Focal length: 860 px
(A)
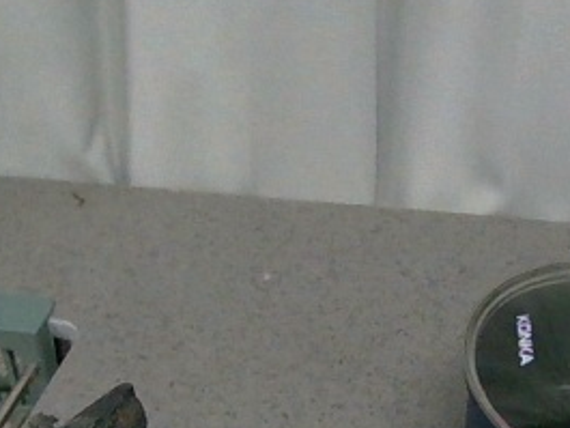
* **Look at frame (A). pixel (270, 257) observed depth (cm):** 64.9
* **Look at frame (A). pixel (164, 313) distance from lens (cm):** 59.7
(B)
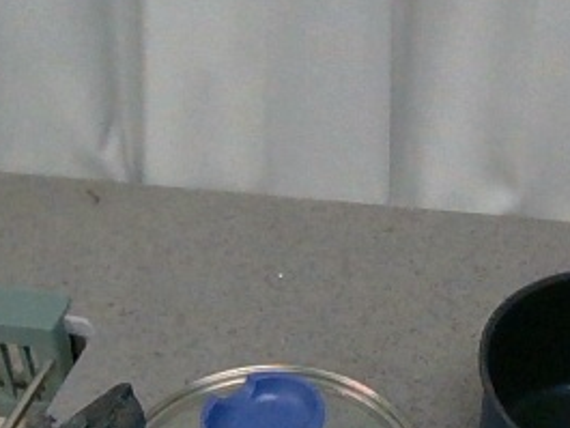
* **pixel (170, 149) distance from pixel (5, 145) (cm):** 14.0
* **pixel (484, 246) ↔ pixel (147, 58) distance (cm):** 29.8
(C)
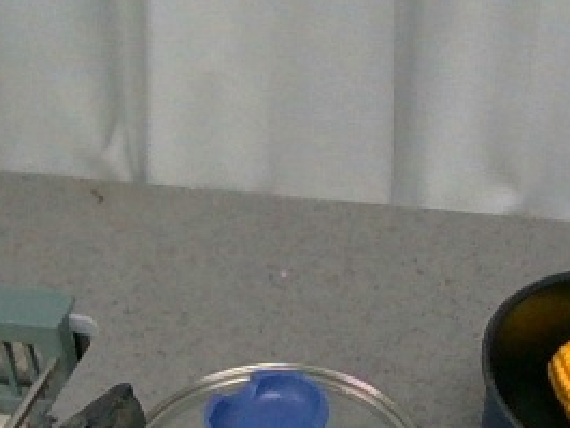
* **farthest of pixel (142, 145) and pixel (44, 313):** pixel (142, 145)
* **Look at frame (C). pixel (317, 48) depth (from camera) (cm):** 65.2
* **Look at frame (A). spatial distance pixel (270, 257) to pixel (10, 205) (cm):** 22.3
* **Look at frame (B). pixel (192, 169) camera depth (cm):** 73.4
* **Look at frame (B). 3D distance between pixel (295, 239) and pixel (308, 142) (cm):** 8.1
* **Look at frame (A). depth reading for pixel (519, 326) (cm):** 42.6
